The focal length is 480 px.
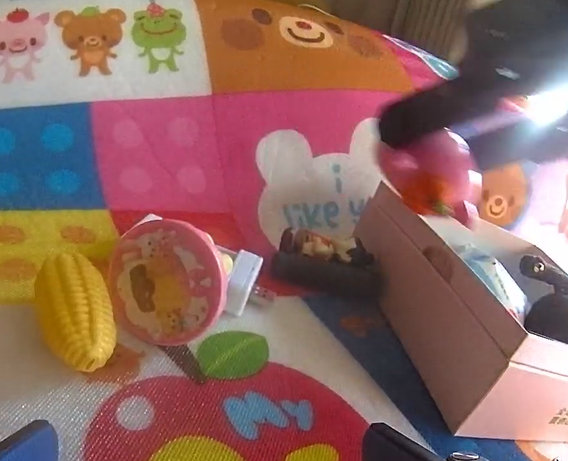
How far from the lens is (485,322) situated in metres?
0.23

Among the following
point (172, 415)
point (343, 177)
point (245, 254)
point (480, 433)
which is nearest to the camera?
point (172, 415)

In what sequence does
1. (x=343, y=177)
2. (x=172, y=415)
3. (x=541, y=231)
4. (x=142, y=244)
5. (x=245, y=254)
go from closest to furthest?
(x=172, y=415) → (x=142, y=244) → (x=245, y=254) → (x=343, y=177) → (x=541, y=231)

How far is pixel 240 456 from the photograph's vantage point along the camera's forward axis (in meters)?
0.17

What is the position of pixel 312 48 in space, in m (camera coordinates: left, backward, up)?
(-0.029, -0.412, 0.164)

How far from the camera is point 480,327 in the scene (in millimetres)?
232

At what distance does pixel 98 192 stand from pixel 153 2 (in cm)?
18.6

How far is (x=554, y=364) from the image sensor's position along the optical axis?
0.22 m

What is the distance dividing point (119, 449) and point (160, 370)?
49 mm

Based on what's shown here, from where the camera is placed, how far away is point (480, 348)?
0.746 feet

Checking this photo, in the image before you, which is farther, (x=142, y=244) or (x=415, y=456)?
(x=142, y=244)

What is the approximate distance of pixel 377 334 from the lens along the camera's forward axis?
0.29 m

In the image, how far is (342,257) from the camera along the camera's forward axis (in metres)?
0.33

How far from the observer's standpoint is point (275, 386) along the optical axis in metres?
0.21

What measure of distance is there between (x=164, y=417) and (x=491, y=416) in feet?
0.55

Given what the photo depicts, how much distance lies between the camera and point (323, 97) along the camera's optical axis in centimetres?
40.4

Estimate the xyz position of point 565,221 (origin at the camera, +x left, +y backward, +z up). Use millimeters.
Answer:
(-351, -524, 25)

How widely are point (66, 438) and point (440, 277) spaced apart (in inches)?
8.55

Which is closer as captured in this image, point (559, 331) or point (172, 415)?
point (172, 415)

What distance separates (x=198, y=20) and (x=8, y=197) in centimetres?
21.9

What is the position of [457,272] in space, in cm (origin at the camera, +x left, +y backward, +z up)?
(-9.9, -26.2, -2.1)

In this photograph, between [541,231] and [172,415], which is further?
[541,231]

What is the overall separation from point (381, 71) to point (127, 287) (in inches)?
12.97
